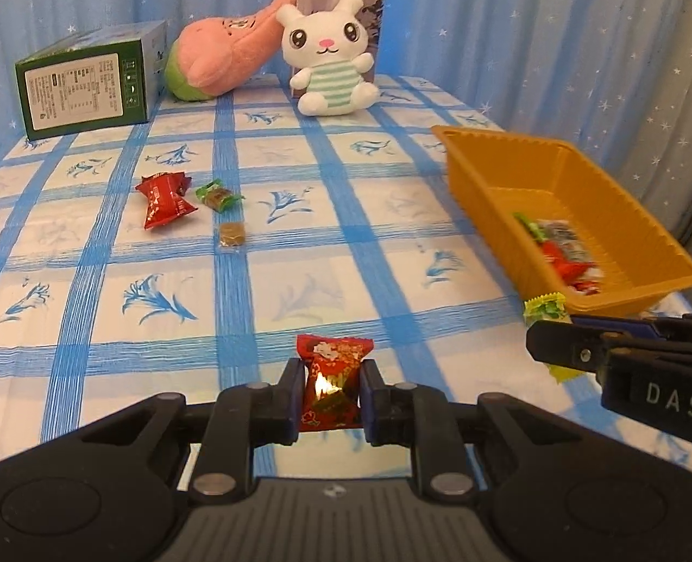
Q: From this vantage point, how far off is the spot at (656, 361)?
A: 0.090 m
Q: whats closer to the camera the spot at (45, 43) or the spot at (236, 265)
A: The spot at (236, 265)
Q: Which is the more faraway one, the spot at (306, 368) or the spot at (629, 516)?
A: The spot at (306, 368)
Q: Which has the larger depth value, the spot at (231, 510) or the spot at (479, 60)?
A: The spot at (479, 60)
Q: The spot at (236, 265) and the spot at (656, 361): distance?
A: 0.296 m
